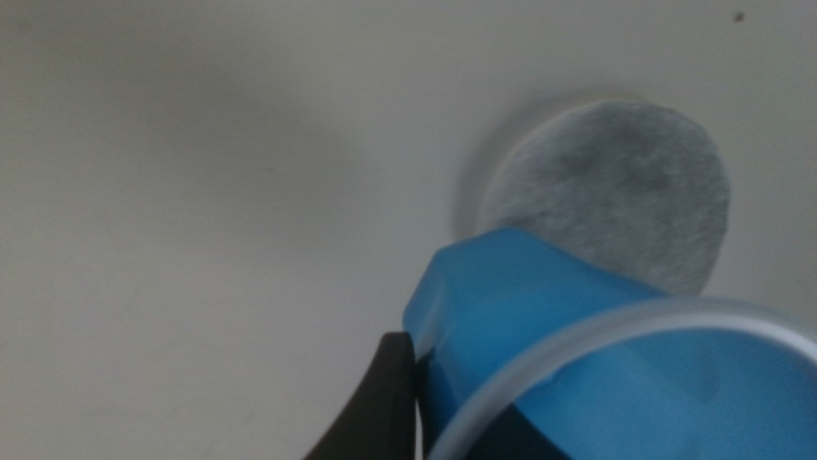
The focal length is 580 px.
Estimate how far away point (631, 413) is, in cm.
15.9
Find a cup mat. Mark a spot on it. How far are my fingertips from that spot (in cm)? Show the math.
Where the fingertips would meet: at (432, 371), depth ≈ 11.9 cm
Cup mat: at (613, 192), depth ≈ 20.8 cm
Ahead = object depth − fingertip depth = 20.8 − 11.9 = 8.9 cm
Right of the fingertips ≈ 6.8 cm
Down from the fingertips ≈ -4.3 cm
Distance = √(ahead² + right² + down²) = √(8.9² + 6.8² + (-4.3)²) = 12.0 cm
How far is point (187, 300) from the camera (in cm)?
19.2
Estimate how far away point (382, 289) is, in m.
0.202
